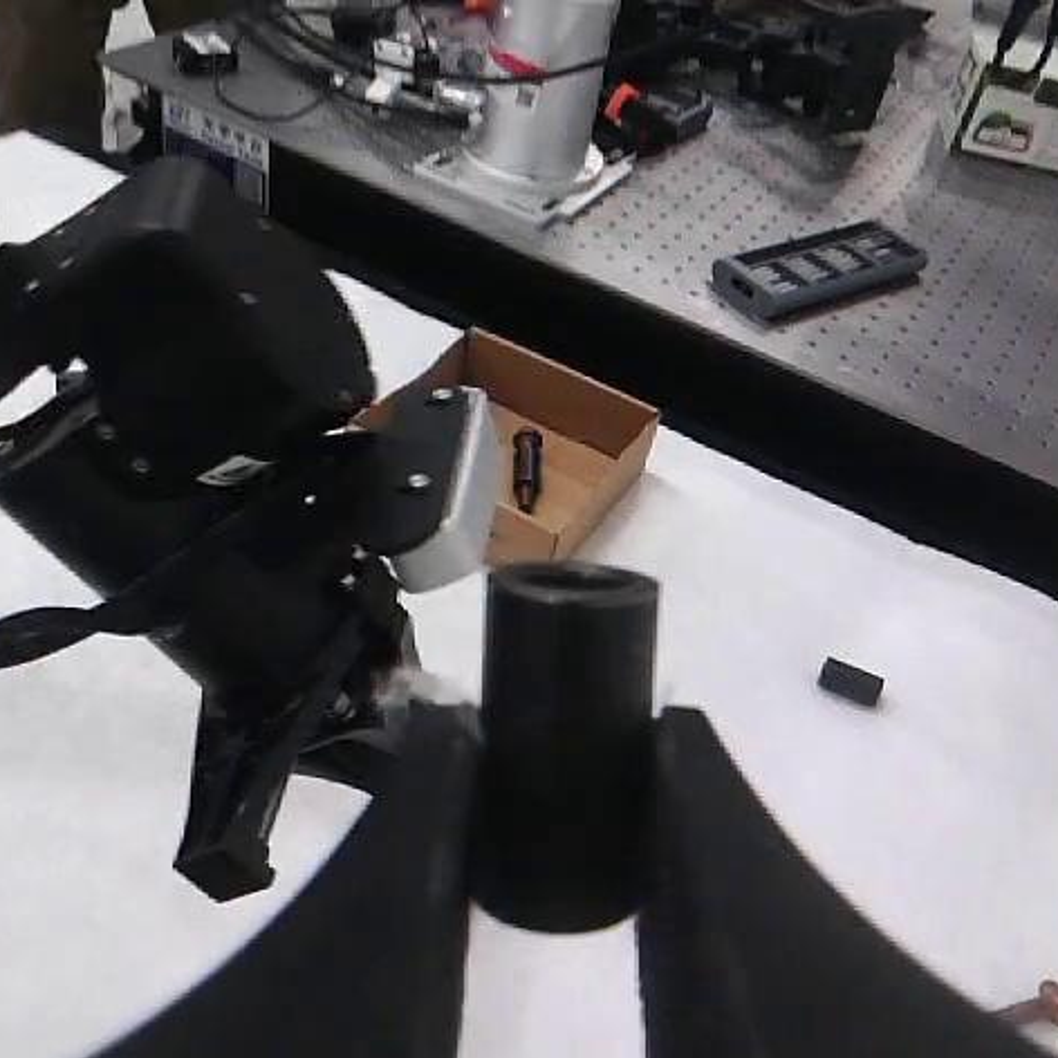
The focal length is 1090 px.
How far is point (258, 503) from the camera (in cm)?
29.8
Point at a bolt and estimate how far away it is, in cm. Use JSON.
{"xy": [1036, 1000], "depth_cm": 50.7}
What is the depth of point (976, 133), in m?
1.11
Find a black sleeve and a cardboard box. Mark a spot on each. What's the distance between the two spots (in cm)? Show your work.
Black sleeve: at (570, 675), depth ≈ 10.9 cm
Cardboard box: at (595, 413), depth ≈ 74.2 cm
Offset across the image ≈ 7.3 cm
Depth offset = 74.2 - 10.9 = 63.3 cm
Distance = √(offset across the image² + depth offset²) = √(7.3² + 63.3²) = 63.7 cm
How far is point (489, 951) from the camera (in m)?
0.49
